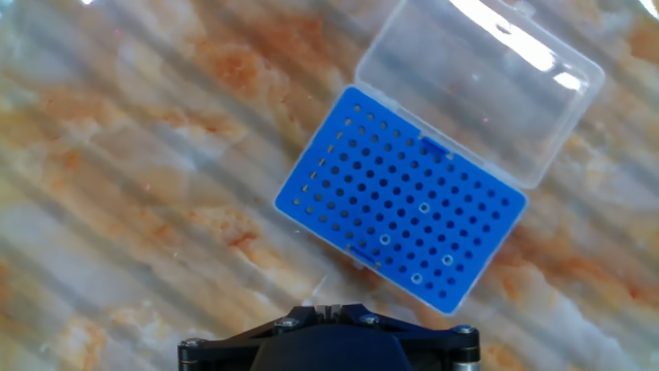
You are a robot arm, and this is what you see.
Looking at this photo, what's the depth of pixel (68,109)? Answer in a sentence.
The estimated depth of pixel (68,109) from the camera is 0.295 meters.
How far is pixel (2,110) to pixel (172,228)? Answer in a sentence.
A string stretched from pixel (2,110) to pixel (172,228) would measure 0.130 meters.
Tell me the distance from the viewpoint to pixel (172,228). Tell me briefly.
Judging by eye, pixel (172,228) is 0.300 meters from the camera.
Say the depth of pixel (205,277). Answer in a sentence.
The distance from the camera to pixel (205,277) comes out to 0.302 meters.
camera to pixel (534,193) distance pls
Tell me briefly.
Measured from the camera, pixel (534,193) is 0.298 meters away.
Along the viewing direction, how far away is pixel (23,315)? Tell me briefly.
From the lens, pixel (23,315) is about 0.304 meters away.
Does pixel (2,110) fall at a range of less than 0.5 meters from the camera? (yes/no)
yes
